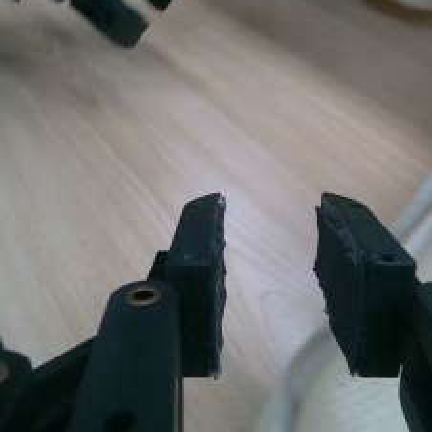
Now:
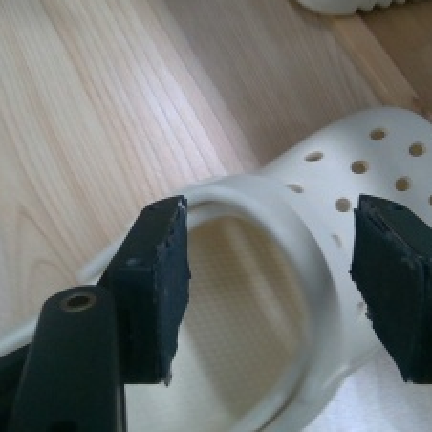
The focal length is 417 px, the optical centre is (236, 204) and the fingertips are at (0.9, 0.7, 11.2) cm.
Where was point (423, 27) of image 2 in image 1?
out of view
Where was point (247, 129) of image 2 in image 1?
[415, 120]
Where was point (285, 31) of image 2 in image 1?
[401, 39]
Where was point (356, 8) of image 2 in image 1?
out of view
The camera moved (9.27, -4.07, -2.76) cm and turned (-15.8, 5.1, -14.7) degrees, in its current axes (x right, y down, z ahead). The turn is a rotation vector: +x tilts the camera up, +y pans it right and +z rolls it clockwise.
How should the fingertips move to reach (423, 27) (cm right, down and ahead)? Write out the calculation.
In image 1: out of view, so can't triangulate
Depth ≈ 30.2 cm
Right of the camera ≈ 13.7 cm
Down from the camera ≈ -12.9 cm
Offset = (right, down, depth) − fingertips = (13.7, -12.9, 30.2) − (0.9, 0.7, 11.2) = (12.8, -13.6, 19.0) cm
Between the fingers? no
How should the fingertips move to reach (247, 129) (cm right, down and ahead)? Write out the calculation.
In image 1: (415, 120)
Lens distortion: small
With the camera's turn undone = (415, 120) rotated by (15.8, -5.1, 14.7) degrees = (416, 45)
Disparity in x = 416 − 247 = 169 px
Pixels from centre = 416 − 236 = 180 px
Depth = (focal length × move right − pixels from centre × move ahead) ÷ disparity = (417 × 9.27 − 180 × (-2.76)) ÷ 169 = (3865.59 − (-496.8)) ÷ 169 = 4362.39 ÷ 169 = 25.8 cm
Right of the camera = (x − centre x) × depth ÷ focal length = (247 − 236) × 25.8 ÷ 417 = 0.7 cm
Down from the camera = (y − centre y) × depth ÷ focal length = (129 − 204) × 25.8 ÷ 417 = -4.6 cm
Offset = (right, down, depth) − fingertips = (0.7, -4.6, 25.8) − (0.9, 0.7, 11.2) = (-0.2, -5.3, 14.6) cm
Between the fingers? no
